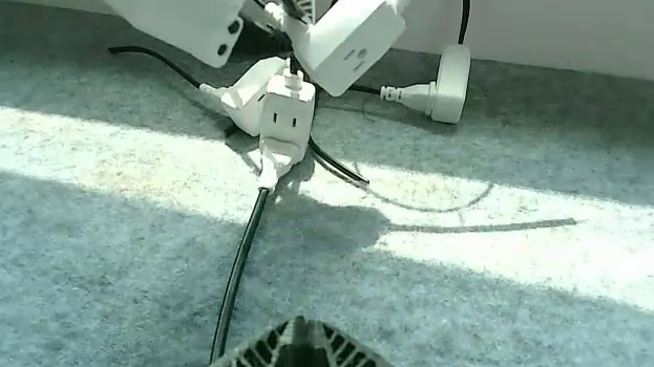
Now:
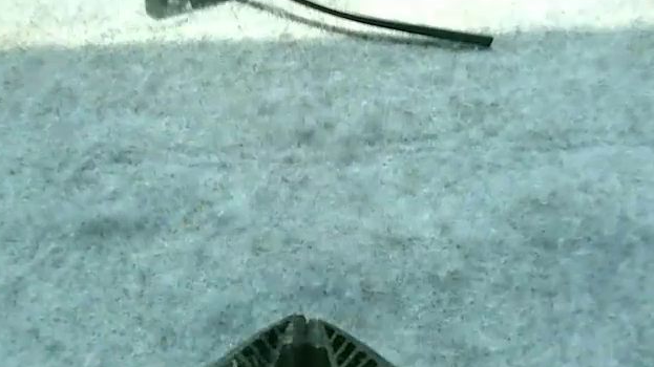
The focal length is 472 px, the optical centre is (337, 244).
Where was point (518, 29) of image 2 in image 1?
[574, 292]
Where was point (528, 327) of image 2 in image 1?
out of view
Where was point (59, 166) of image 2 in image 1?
[176, 308]
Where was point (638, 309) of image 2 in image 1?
out of view
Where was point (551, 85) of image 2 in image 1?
[601, 346]
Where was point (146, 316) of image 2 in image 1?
out of view
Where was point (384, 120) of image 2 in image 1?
[455, 339]
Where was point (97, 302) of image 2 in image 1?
out of view
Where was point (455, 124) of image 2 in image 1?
[515, 358]
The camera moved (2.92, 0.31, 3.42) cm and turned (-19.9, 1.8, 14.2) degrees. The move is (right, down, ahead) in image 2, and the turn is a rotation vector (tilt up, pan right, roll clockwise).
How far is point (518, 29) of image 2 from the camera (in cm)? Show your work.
Same point in image 1: (574, 292)
Lens distortion: small
With the camera's turn undone = (574, 292) rotated by (19.9, -1.8, -14.2) degrees = (550, 67)
Shift in y = 67 − 29 = 38 px
Pixels from centre = 67 − 244 = -177 px
Depth = (focal length × move down − pixels from centre × move ahead) / shift = (472 × 0.31 − (-177) × 3.42) / 38 = (146.32 − (-605.34)) / 38 = 751.66 / 38 = 19.8 cm
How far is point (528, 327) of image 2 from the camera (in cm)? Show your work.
Same point in image 1: out of view, so can't triangulate
Depth ≈ 15.8 cm
